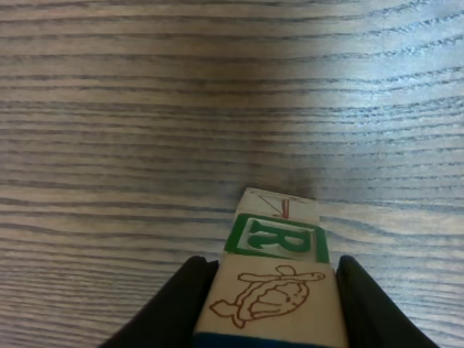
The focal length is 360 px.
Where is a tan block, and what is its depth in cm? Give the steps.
Location: (272, 302)
Endpoints: (209, 292), (340, 306)
Apparent size = sqrt((340 - 209)^2 + (306 - 292)^2) = 132 px
Physical size ≈ 2.8 cm
Depth = focal length * physical size / apparent size = 360 * 2.8 / 132 = 7.6 cm
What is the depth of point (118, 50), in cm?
15.0
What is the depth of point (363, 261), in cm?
15.6
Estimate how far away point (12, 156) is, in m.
0.165
